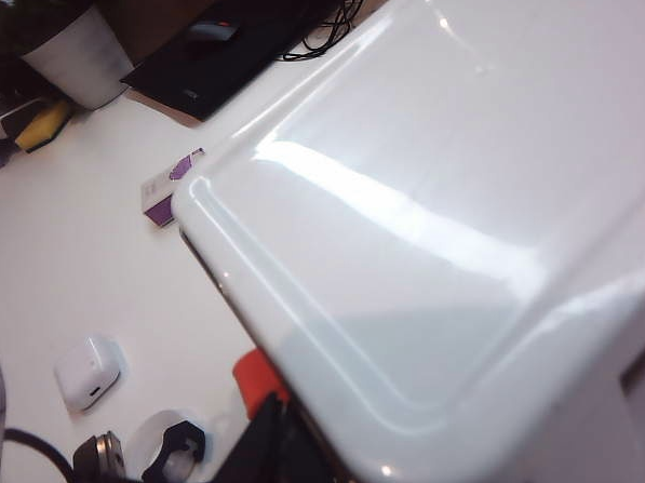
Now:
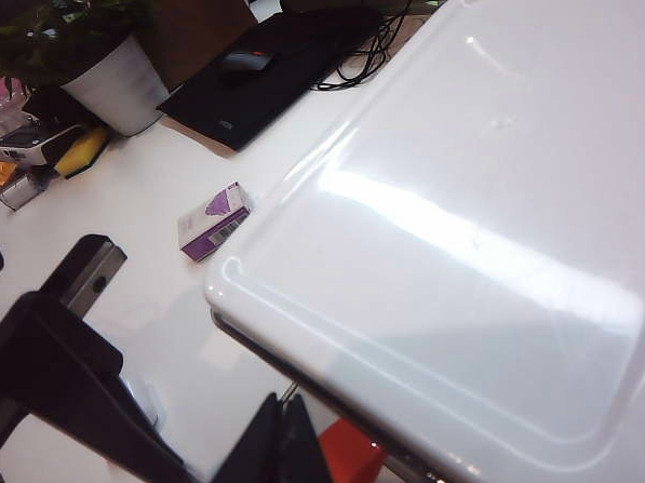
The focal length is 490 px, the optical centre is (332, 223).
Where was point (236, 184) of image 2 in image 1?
[200, 150]
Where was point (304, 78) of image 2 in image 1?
[269, 49]
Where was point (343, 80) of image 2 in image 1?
[308, 50]
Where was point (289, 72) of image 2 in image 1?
[254, 43]
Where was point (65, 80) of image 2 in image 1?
[24, 50]
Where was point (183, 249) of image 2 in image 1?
[146, 213]
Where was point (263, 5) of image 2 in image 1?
out of view
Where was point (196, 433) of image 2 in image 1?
[160, 381]
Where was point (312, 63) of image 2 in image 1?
[278, 33]
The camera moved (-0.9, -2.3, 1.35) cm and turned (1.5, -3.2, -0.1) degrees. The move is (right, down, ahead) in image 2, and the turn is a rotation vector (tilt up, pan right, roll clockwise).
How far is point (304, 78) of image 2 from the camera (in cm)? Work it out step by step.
Match in image 1: (269, 49)
Lens distortion: small
Corrected for the turn = (269, 49) rotated by (-1.5, 3.2, 0.1) degrees = (297, 64)
Shift in y = 64 - 78 = -14 px
Pixels from centre = 64 - 223 = -159 px
Depth = (focal length * move down - pixels from centre * move ahead) / shift = (490 * (-2.3) - (-159) * 1.35) / (-14) = (-1127 - (-214.65)) / (-14) = -912.35 / (-14) = 65.2 cm
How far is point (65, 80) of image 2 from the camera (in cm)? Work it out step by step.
Match in image 1: (24, 50)
Lens distortion: small
Corrected for the turn = (24, 50) rotated by (-1.5, 3.2, 0.1) degrees = (64, 69)
Shift in y = 69 - 80 = -11 px
Pixels from centre = 69 - 223 = -154 px
Depth = (focal length * move down - pixels from centre * move ahead) / shift = (490 * (-2.3) - (-154) * 1.35) / (-11) = (-1127 - (-207.9)) / (-11) = -919.1 / (-11) = 83.6 cm
